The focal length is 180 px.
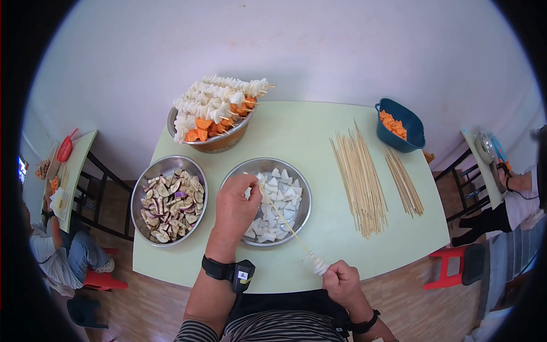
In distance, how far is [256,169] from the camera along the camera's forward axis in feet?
1.49

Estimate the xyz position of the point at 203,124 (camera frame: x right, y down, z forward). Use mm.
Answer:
(-177, -96, 341)

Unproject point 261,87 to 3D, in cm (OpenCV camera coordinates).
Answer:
(-6.0, -20.3, 40.0)

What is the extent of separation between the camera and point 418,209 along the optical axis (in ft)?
1.36

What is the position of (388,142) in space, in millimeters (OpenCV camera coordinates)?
(353, -93, 526)

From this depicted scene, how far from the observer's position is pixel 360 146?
20.40 inches

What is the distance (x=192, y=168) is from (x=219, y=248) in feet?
0.88

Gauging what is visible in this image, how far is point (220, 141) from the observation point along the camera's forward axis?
0.43 meters

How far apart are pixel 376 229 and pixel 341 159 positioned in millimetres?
224

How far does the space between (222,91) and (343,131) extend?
1.279 feet

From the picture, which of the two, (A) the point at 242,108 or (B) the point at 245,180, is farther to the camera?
(A) the point at 242,108

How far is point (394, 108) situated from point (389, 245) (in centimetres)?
48.7

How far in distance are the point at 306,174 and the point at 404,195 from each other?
1.037ft

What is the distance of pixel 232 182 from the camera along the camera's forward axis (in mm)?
296

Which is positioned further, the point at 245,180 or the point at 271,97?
the point at 271,97

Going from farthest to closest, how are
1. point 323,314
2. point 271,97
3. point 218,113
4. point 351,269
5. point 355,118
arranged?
1. point 355,118
2. point 271,97
3. point 323,314
4. point 218,113
5. point 351,269

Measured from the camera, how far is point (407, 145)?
47.9 cm

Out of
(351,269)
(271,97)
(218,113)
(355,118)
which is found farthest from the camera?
(355,118)

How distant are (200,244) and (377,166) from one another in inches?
21.70

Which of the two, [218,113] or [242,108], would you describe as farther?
[242,108]

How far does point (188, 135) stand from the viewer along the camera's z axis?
0.34 metres

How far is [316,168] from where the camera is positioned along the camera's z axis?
1.566 feet

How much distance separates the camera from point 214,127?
1.289ft
